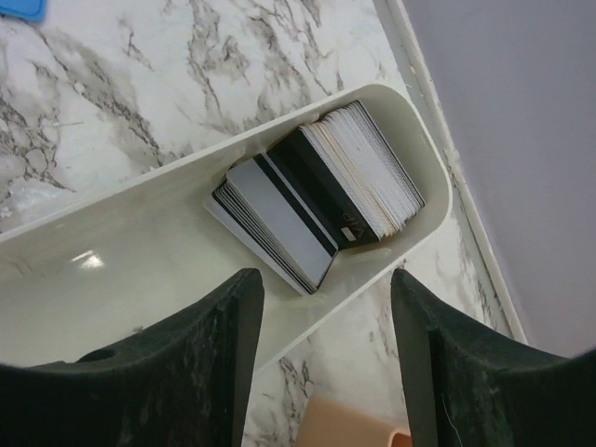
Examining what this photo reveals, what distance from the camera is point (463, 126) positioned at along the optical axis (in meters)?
0.380

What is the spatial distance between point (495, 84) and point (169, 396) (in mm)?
360

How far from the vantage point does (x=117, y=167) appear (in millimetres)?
246

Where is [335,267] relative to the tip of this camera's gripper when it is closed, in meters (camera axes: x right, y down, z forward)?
(0.016, 0.010, 0.123)

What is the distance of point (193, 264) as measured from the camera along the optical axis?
0.255 meters

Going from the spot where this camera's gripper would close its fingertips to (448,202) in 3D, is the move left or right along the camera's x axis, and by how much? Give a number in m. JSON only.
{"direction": "right", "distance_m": 0.087}

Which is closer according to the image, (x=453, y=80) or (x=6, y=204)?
(x=6, y=204)

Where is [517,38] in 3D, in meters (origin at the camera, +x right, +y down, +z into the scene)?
(0.176, -0.148, 0.306)

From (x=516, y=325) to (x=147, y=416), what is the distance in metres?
0.413

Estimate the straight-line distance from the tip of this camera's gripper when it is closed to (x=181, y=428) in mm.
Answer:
81

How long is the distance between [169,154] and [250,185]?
57 mm

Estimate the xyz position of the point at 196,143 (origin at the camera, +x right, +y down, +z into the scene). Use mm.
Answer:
(-64, -51, 269)

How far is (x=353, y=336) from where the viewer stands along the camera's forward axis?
297 mm

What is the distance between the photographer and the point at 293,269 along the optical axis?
25.3 centimetres

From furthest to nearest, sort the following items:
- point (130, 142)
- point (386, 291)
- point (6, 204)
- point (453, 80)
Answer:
1. point (453, 80)
2. point (386, 291)
3. point (130, 142)
4. point (6, 204)

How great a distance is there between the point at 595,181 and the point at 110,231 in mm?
342

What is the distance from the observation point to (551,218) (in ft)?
1.092

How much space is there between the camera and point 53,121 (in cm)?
23.5

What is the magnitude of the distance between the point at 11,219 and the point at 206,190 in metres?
0.100

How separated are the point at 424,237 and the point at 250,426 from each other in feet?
0.526

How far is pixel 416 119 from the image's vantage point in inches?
9.84

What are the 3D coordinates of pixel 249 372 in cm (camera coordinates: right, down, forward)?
(-1.5, 4.7, 12.8)

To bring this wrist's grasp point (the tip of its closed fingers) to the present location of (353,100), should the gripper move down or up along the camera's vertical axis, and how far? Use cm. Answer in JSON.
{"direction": "up", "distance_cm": 9.7}

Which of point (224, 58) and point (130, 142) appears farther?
point (224, 58)

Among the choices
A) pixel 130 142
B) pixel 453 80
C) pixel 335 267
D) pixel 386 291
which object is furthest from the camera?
pixel 453 80

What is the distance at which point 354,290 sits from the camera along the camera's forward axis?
0.220 metres
